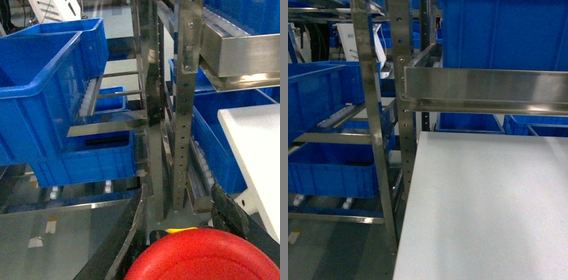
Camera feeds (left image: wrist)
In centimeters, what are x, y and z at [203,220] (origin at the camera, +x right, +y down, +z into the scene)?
(30.0, 38.2, 108.9)

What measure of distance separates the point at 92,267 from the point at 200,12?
1.740 feet

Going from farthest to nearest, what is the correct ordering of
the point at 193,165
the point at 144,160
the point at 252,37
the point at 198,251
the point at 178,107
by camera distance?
1. the point at 144,160
2. the point at 193,165
3. the point at 178,107
4. the point at 252,37
5. the point at 198,251

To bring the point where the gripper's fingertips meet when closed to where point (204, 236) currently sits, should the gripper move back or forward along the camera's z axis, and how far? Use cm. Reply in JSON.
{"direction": "back", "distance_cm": 3.5}

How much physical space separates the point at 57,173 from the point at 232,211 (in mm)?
973

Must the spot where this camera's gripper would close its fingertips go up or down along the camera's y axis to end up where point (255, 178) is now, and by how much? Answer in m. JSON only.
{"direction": "down", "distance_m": 0.044}

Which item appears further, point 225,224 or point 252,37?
point 252,37

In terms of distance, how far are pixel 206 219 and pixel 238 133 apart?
724 millimetres

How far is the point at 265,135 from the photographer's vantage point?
1.559 feet

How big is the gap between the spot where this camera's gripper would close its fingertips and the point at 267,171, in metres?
0.381

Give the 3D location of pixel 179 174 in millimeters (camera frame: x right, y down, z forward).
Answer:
(149, 132, 889)

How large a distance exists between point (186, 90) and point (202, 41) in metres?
0.133

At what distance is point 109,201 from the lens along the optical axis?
3.067 feet

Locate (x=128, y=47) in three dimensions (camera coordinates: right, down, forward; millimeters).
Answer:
(-53, -440, 1145)

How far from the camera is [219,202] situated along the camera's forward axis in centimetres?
8.3

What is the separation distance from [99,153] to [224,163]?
1.492 feet

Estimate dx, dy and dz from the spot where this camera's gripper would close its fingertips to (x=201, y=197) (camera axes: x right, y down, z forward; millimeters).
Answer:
(198, 176, 709)

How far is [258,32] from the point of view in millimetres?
426

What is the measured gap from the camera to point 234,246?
0.215 feet

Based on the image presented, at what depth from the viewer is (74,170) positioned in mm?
962

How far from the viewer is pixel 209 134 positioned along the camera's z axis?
2.704 ft

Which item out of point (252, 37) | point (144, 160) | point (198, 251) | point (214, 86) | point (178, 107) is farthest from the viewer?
point (144, 160)

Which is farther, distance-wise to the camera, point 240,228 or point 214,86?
point 214,86

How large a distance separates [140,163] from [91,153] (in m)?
0.248

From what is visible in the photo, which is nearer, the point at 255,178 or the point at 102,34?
the point at 255,178

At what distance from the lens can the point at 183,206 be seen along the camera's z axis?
1143 millimetres

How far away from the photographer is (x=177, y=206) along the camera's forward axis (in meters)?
1.061
